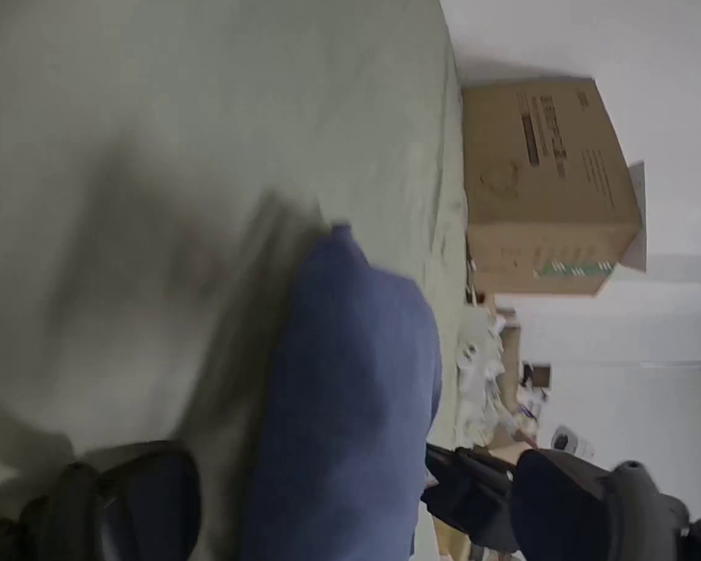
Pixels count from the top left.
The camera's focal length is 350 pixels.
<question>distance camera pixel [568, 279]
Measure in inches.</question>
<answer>40.8 inches</answer>
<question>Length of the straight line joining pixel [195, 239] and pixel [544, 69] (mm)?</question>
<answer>1296 millimetres</answer>
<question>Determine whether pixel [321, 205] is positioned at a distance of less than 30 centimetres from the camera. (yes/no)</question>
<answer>Yes</answer>
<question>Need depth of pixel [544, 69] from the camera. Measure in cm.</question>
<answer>92.4 centimetres</answer>
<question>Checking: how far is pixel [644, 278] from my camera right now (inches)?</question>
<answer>73.0 inches</answer>
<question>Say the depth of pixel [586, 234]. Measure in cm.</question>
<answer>77.6 centimetres</answer>
